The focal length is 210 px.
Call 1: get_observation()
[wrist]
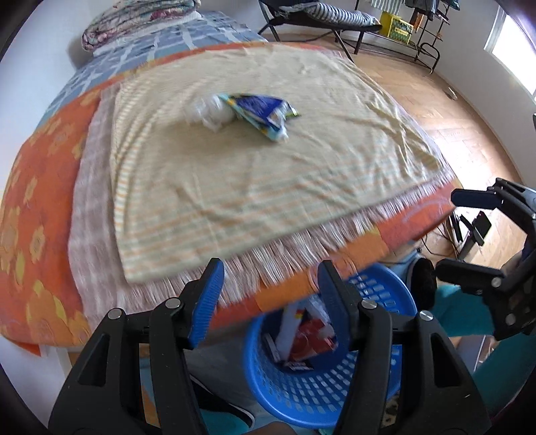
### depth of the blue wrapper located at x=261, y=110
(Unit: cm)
22.6 centimetres.

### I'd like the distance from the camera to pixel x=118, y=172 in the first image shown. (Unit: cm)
21.4 centimetres.

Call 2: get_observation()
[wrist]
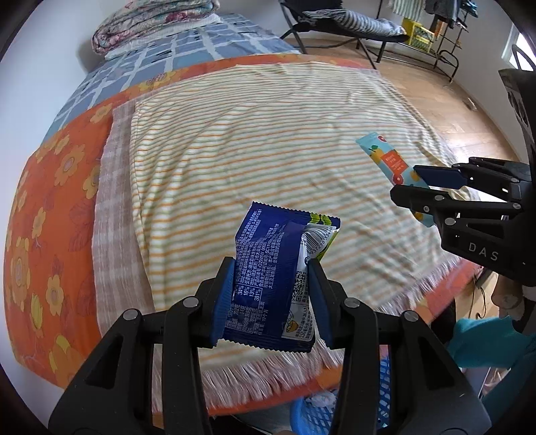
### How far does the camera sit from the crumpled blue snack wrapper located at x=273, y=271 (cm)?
11.1 centimetres.

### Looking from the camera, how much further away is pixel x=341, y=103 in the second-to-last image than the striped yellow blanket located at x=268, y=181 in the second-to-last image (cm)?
9.2 centimetres.

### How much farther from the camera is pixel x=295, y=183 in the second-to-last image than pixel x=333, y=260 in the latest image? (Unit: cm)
3.4 centimetres.

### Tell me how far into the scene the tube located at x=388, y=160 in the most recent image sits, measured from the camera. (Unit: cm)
15.6 centimetres.

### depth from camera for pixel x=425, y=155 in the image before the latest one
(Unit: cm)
28.6 centimetres.

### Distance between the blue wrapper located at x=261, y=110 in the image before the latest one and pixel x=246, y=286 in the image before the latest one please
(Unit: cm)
19.6 centimetres.

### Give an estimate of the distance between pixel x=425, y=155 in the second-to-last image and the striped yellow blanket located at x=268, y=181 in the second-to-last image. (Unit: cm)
29.7 centimetres.

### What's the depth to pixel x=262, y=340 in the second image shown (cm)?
10.1 centimetres.

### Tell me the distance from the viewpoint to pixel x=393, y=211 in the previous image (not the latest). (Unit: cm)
23.8 centimetres.

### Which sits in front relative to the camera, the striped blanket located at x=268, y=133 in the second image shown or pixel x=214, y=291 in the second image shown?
Pixel x=214, y=291 in the second image shown.

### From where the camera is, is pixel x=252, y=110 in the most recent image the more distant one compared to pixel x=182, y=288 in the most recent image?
Yes.

